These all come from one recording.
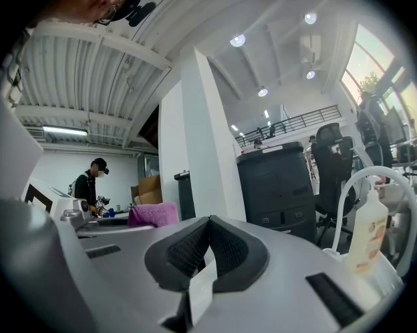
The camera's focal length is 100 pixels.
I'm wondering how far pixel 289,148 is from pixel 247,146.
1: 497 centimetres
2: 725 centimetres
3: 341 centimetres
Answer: 1
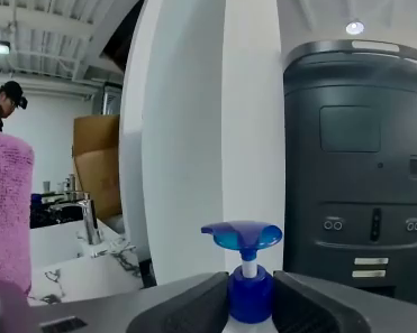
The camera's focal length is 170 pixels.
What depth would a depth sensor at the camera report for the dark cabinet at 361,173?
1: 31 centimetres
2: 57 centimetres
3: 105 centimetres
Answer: 1
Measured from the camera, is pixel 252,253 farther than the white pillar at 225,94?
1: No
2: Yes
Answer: 1
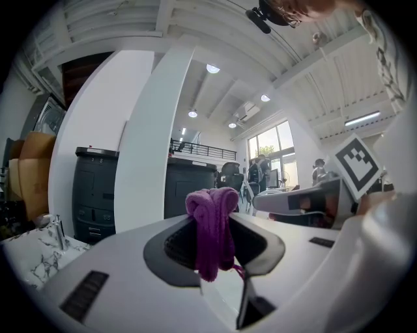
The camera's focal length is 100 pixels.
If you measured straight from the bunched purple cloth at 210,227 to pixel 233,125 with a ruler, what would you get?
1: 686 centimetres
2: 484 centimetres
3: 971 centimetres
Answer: 1
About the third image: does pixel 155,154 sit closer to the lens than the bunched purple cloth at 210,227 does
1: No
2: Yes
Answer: 1
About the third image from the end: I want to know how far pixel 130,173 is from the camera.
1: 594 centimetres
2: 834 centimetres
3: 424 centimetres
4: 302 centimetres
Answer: 4
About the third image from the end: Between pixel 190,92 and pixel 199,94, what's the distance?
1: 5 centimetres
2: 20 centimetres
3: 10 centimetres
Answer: 3
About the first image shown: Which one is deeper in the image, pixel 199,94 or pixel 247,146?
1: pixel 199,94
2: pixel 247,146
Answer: 2
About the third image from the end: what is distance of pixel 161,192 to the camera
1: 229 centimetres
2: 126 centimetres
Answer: 2
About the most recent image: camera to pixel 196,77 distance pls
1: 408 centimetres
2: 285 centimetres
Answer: 1
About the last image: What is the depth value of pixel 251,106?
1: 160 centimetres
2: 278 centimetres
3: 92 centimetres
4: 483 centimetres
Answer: 4
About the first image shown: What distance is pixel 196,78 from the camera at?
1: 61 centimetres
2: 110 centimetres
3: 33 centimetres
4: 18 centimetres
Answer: 1
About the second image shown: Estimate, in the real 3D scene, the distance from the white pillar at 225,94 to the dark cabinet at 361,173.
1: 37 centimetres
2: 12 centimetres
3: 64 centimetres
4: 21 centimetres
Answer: 1
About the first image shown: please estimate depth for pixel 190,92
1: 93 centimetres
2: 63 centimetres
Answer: 2
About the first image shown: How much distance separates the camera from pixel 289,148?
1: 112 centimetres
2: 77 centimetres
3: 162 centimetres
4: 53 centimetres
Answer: 4
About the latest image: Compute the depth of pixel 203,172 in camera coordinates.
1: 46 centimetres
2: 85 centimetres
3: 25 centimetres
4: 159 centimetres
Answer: 2
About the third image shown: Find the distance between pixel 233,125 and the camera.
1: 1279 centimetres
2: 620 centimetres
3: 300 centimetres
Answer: 2
